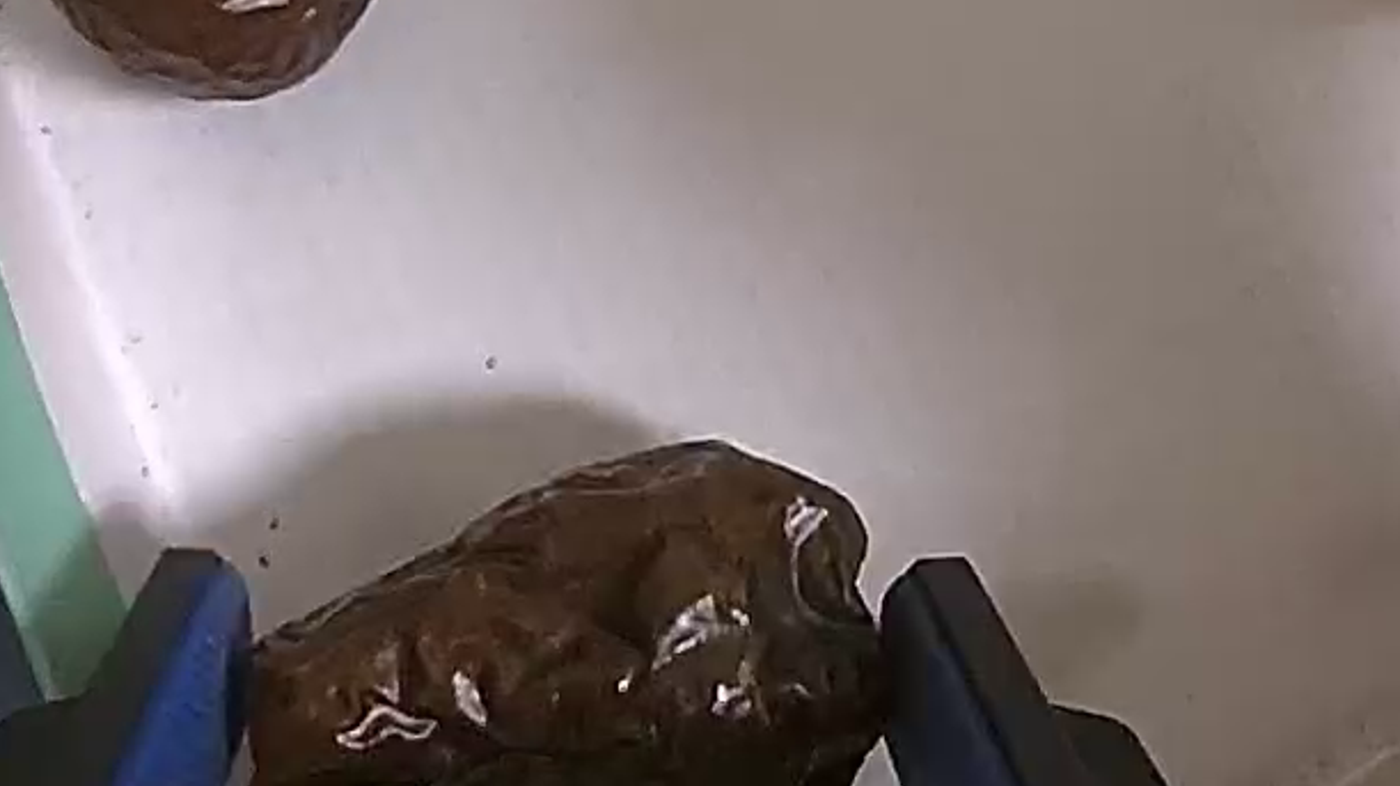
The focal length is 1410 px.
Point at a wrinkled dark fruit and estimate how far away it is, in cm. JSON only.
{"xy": [633, 679], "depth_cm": 10.3}
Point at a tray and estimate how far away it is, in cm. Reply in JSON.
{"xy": [952, 37], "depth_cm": 14.6}
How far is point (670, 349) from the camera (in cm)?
14.0
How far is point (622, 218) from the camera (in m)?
0.143
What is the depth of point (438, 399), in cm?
14.0
